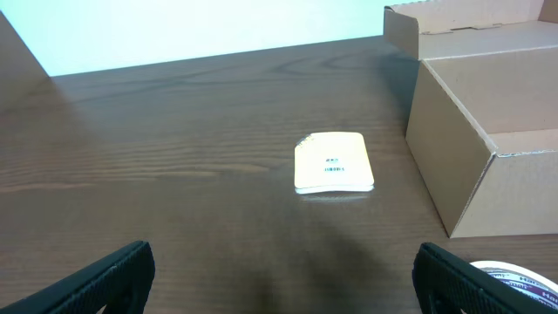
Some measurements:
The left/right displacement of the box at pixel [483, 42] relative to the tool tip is 218 millimeters to the right.
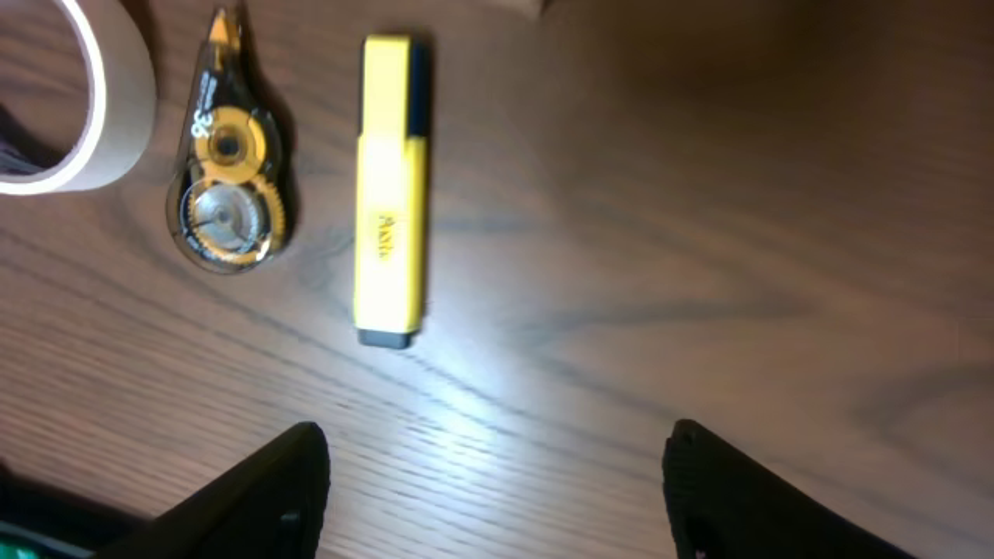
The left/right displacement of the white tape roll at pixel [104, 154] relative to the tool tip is 150 millimeters to the left.
